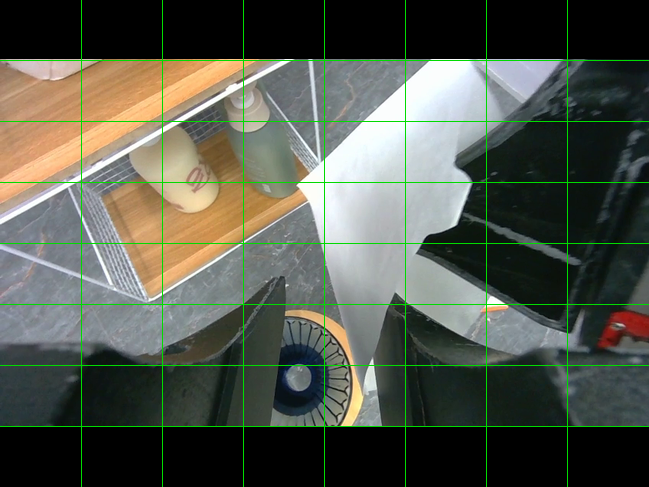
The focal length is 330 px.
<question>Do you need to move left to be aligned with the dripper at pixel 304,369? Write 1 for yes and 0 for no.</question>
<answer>1</answer>
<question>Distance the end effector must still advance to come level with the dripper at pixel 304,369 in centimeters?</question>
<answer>About 2.3 cm.</answer>
